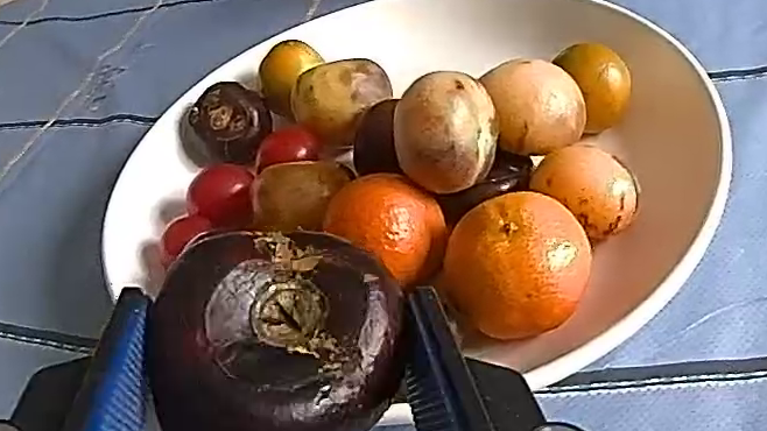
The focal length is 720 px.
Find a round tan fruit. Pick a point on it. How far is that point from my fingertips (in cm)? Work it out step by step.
Where the fingertips would meet: pixel (288, 322), depth ≈ 12.9 cm
Round tan fruit: pixel (441, 122), depth ≈ 22.9 cm
Forward = object depth - fingertip depth = 22.9 - 12.9 = 10.0 cm
Right of the fingertips ≈ 5.0 cm
Down from the fingertips ≈ -3.7 cm
Straight-line distance = √(forward² + right² + down²) = √(10.0² + 5.0² + (-3.7)²) = 11.8 cm
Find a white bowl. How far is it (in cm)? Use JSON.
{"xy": [674, 133], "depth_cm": 25.6}
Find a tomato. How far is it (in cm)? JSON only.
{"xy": [220, 191], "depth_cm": 29.9}
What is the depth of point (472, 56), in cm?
36.5
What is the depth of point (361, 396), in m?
0.11
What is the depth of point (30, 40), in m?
0.63
